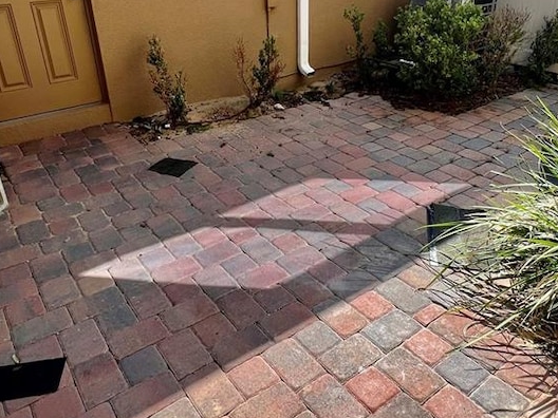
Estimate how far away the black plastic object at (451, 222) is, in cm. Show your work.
Endpoints: (427, 240), (482, 211)
Actual size ≈ 38.1 cm
Apparent size = √((482 - 427)² + (240 - 211)²) = 62 px
Focal length ≈ 500 px
Distance from the camera = focal length · actual size / apparent size = 500 · 38.1 / 62 = 307.3 cm
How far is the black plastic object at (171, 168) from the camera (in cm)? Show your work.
Endpoints: (148, 169), (195, 164)
Actual size ≈ 36.2 cm
Apparent size = √((195 - 148)² + (169 - 164)²) = 47 px
Distance from the camera = focal length · actual size / apparent size = 500 · 36.2 / 47 = 385.1 cm
